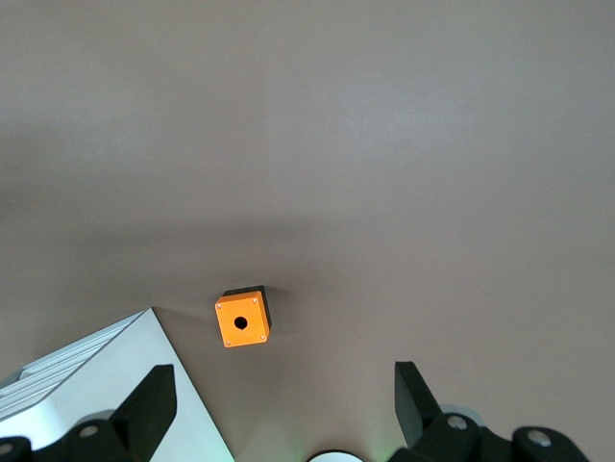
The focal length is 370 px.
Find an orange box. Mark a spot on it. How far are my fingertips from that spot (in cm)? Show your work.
Where the fingertips would meet: at (285, 368), depth: about 16.4 cm
Orange box: at (242, 308), depth: about 59.2 cm
Forward = object depth - fingertip depth = 59.2 - 16.4 = 42.8 cm
Right of the fingertips: about -9.6 cm
Down from the fingertips: about 6.1 cm
Total distance = sqrt(forward^2 + right^2 + down^2) = sqrt(42.8^2 + (-9.6)^2 + 6.1^2) = 44.3 cm
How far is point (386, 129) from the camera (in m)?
0.592
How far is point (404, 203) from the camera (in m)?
0.613
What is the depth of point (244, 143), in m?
0.608
